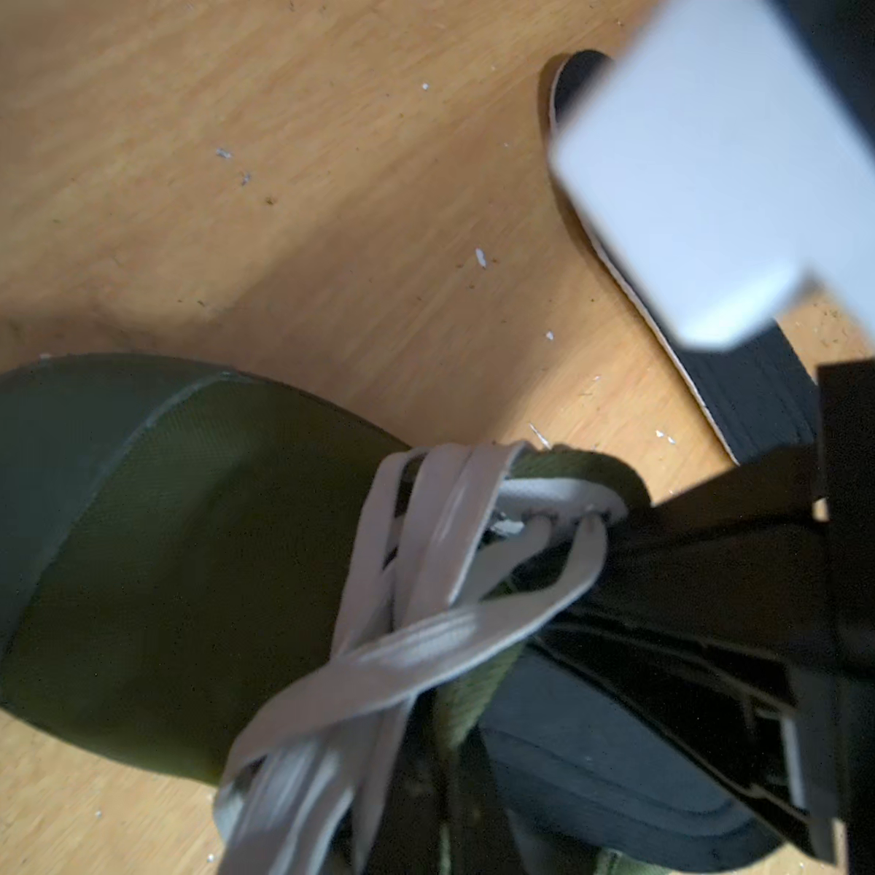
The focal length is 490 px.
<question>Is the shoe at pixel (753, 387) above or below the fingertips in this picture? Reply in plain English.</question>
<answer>In the picture, the shoe at pixel (753, 387) is above the fingertips.</answer>
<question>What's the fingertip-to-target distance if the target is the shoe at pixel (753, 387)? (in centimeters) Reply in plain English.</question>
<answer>About 24.3cm.</answer>
